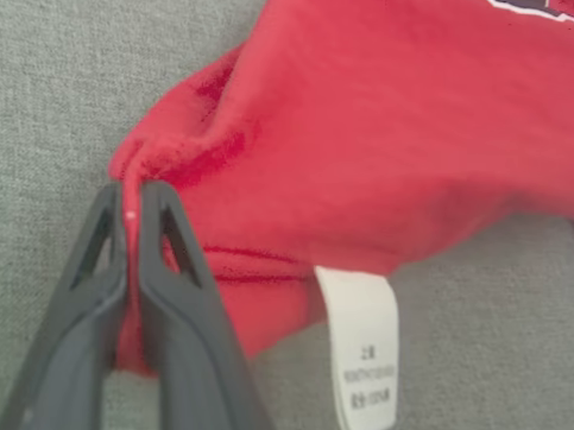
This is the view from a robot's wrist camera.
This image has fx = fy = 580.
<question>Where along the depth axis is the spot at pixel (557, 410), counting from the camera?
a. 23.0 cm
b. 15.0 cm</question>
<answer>a.</answer>
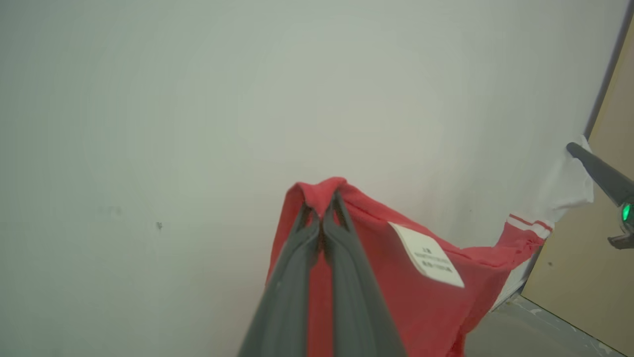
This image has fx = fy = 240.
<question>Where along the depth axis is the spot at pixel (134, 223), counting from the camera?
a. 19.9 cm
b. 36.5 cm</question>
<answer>a.</answer>
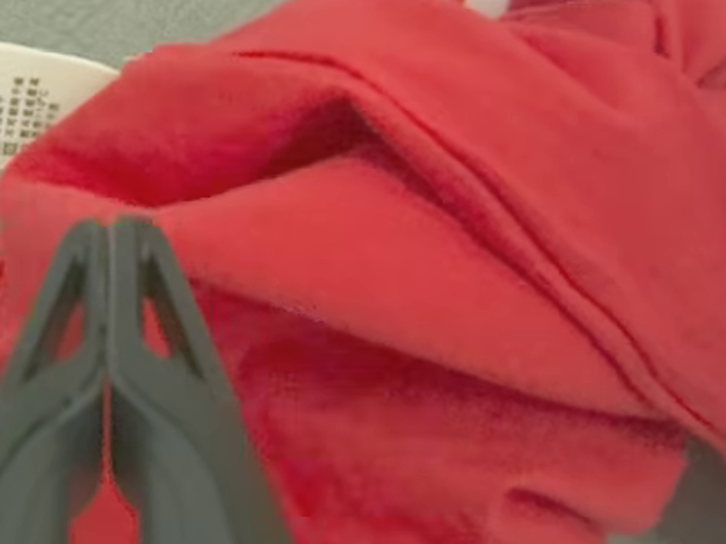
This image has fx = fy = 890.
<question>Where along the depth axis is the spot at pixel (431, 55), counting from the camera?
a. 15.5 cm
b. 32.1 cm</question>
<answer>a.</answer>
